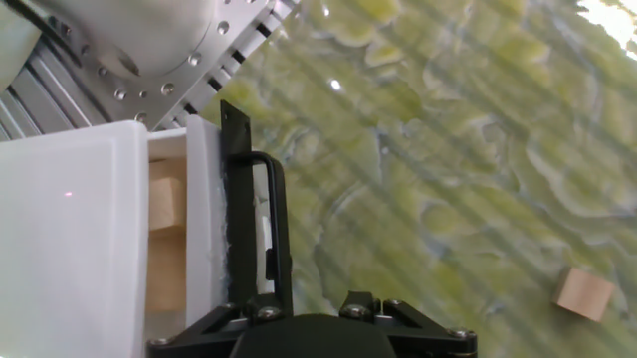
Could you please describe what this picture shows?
A robot's gripper is next to the black handle of a slightly open white drawer holding wooden blocks, on a green, marble-patterned surface with another small wooden block lying to the right.
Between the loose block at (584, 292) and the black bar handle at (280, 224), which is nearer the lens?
the black bar handle
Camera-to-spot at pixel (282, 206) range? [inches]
11.0 inches
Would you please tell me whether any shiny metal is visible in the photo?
Yes, there is.
